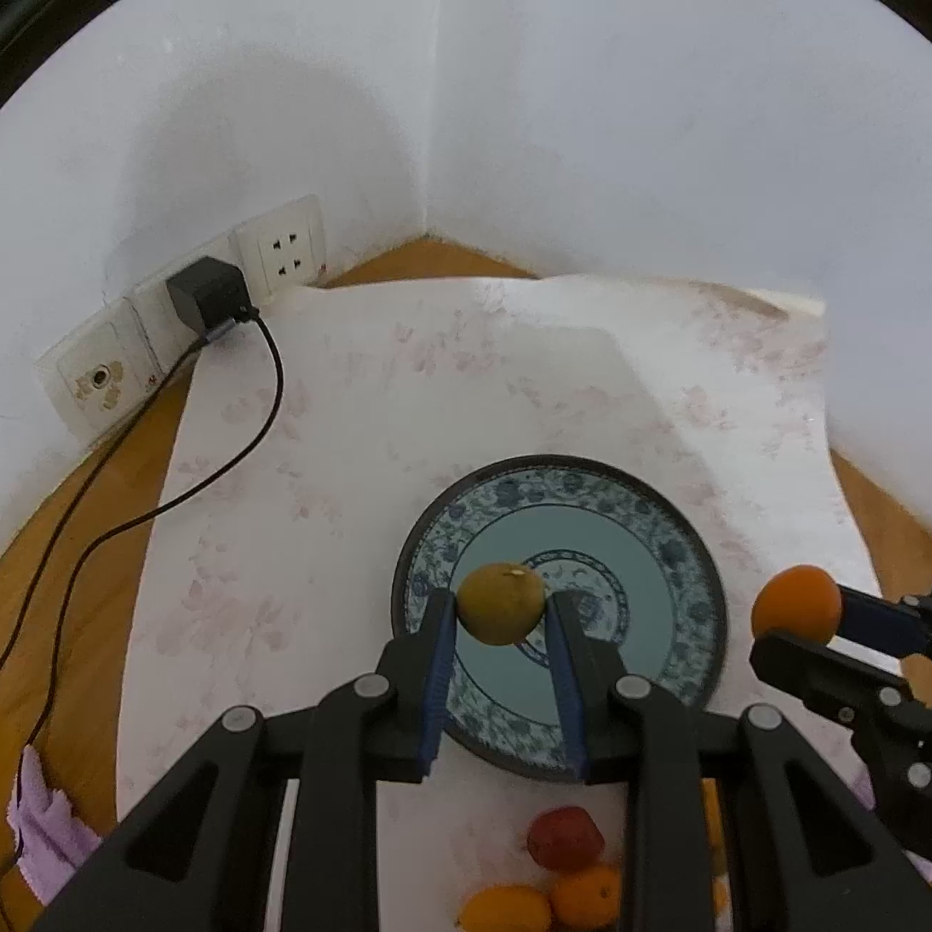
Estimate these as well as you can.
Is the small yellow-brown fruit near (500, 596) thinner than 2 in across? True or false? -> true
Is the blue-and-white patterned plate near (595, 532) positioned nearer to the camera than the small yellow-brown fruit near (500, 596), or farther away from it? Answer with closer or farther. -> farther
